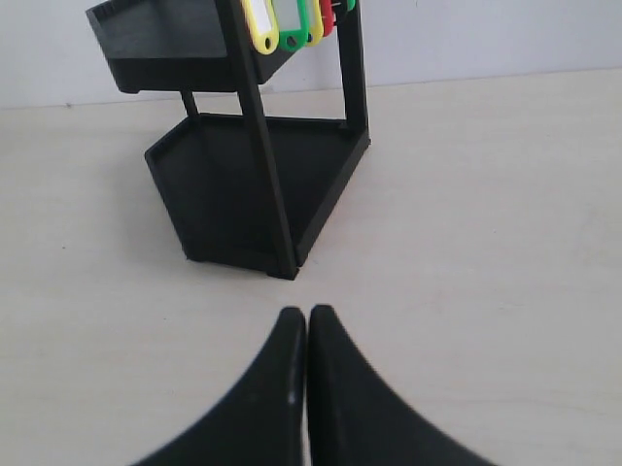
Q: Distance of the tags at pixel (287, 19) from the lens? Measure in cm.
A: 28.6 centimeters, roughly.
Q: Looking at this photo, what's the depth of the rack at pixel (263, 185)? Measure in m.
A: I'd estimate 0.331 meters.
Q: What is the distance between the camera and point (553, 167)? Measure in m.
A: Close to 0.451 meters.
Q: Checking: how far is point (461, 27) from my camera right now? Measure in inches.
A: Roughly 23.6 inches.
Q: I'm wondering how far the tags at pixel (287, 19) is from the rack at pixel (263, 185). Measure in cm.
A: Around 10.8 centimeters, point to point.
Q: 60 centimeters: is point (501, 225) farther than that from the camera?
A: no
